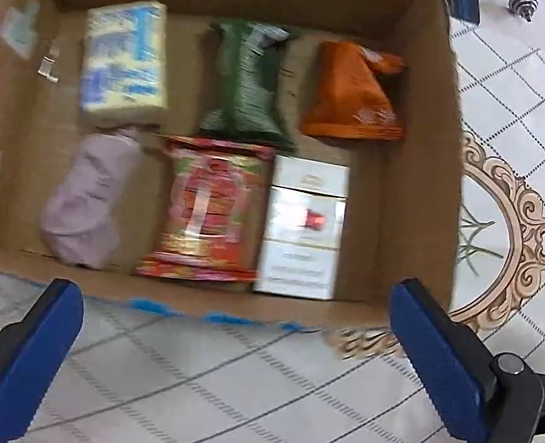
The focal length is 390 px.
What depth would a depth sensor at the camera report for the white carton at (304,230)? Give it in meters.
=> 0.288 m.
What depth would a depth sensor at the camera report for the spot at (314,190)? Give it in meters.
=> 0.291 m.
What depth would a depth sensor at the camera report for the green bag at (251,85)? Give it in meters.
=> 0.264 m.
What depth would a depth sensor at the camera report for the round floor ornament at (515,239)? Give it in meters.
=> 0.336 m.
What depth would a depth sensor at the camera report for the red pack at (210,217)? Give it in meters.
=> 0.269 m.
What depth would a depth sensor at the camera report for the spot at (302,58)? Give it in meters.
=> 0.315 m.
